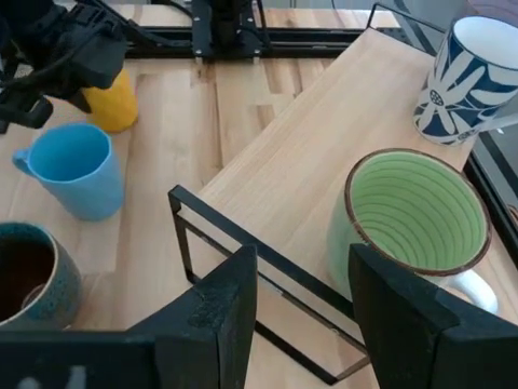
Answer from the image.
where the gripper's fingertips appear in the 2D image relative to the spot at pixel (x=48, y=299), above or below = Above.
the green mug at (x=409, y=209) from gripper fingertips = 17 cm.
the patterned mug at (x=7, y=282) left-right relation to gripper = Left.
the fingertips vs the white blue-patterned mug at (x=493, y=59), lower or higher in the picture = Lower.
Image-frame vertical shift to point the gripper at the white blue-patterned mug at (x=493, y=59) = Up.
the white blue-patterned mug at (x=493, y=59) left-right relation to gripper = Right.
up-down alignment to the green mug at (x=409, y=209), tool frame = 4 cm down.
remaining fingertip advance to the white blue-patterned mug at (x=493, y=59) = 23 cm.
